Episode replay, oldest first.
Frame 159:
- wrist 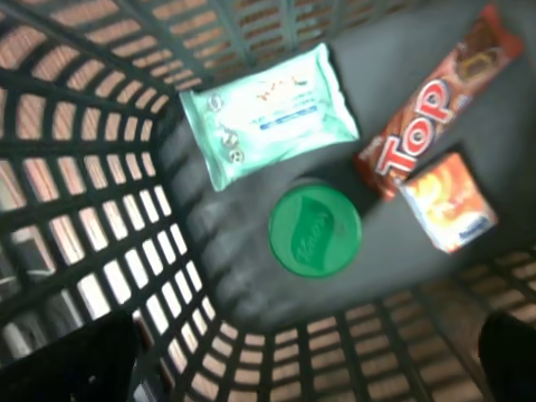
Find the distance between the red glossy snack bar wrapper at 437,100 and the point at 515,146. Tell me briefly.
Close to 8.9 cm.
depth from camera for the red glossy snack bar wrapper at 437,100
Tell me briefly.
29.3 cm from the camera.
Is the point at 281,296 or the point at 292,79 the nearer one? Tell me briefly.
Should be the point at 292,79.
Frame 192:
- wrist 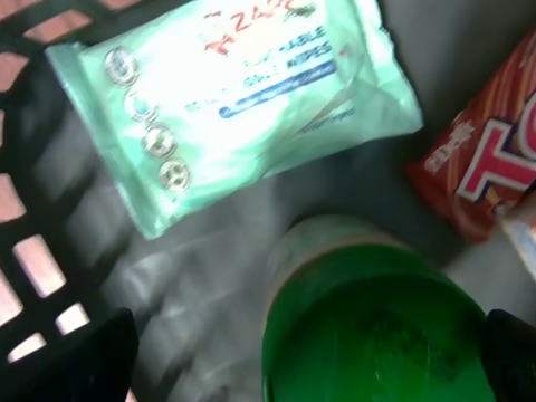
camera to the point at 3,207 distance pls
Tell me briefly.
Maybe 16.3 cm.
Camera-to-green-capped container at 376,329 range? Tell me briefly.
The camera is 8.2 cm from the green-capped container at 376,329.
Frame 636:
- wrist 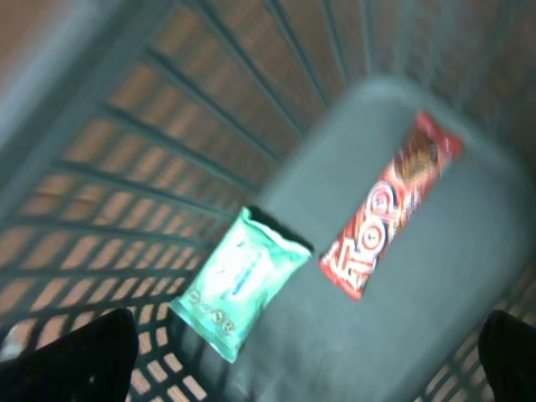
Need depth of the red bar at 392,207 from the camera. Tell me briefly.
The red bar at 392,207 sits about 33.4 cm away.
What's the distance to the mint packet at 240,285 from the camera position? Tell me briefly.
Estimated at 35.3 cm.
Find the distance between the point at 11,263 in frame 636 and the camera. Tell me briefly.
Maybe 22.2 cm.
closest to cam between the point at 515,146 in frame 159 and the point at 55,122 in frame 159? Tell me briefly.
The point at 55,122 in frame 159 is in front.
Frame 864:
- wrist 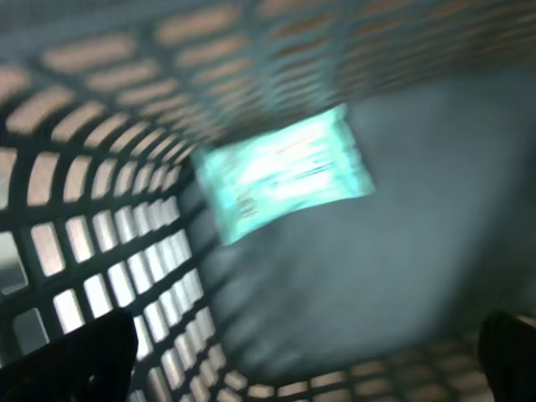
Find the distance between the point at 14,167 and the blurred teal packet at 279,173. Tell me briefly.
The distance is about 17.8 cm.
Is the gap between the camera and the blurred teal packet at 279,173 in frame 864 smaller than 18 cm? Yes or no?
No.
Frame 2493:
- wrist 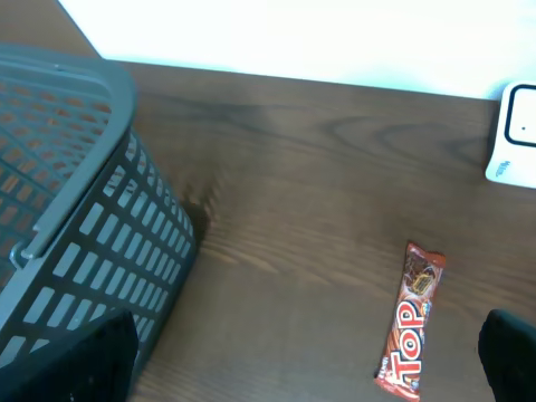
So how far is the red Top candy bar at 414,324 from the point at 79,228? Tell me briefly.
36.1 cm or so.
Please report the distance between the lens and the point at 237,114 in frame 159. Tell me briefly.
I'd estimate 30.3 cm.
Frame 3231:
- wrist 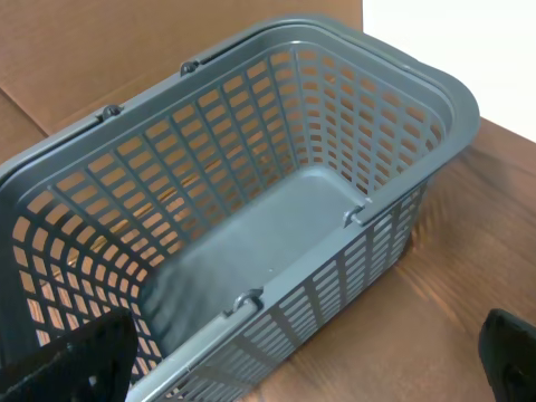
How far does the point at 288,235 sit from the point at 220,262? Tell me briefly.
Looks like 11.2 cm.
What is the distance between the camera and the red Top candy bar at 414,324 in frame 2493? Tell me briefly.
Its depth is about 41.2 cm.
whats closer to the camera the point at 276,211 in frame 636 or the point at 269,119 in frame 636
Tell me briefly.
The point at 269,119 in frame 636 is nearer.
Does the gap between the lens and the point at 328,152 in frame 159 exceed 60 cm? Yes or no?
No.
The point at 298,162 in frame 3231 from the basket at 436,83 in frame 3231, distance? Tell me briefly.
My estimate is 30.9 cm.
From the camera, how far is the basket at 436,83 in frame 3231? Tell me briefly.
Somewhere near 32.2 cm.
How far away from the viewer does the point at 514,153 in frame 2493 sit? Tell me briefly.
Roughly 43.8 cm.
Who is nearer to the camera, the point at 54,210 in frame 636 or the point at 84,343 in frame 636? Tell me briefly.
The nearer one is the point at 84,343 in frame 636.
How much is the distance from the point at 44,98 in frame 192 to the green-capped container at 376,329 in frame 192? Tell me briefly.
approx 17.0 cm
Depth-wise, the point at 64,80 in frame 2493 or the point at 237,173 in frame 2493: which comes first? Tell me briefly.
That would be the point at 64,80 in frame 2493.
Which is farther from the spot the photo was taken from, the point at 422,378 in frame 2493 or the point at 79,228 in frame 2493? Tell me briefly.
I think the point at 422,378 in frame 2493.
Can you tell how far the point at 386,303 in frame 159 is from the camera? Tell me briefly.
Close to 31.6 cm.
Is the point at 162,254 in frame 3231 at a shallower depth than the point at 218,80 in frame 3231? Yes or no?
No.
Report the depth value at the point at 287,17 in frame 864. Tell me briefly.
That's 14.0 cm.
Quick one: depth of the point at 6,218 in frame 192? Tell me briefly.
16.3 cm, roughly.
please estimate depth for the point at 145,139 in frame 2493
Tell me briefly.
It's 66.9 cm away.
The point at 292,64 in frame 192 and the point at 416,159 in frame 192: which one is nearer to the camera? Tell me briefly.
The point at 292,64 in frame 192 is nearer the lens.
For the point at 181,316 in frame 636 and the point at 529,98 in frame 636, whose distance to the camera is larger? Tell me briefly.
It's the point at 181,316 in frame 636.
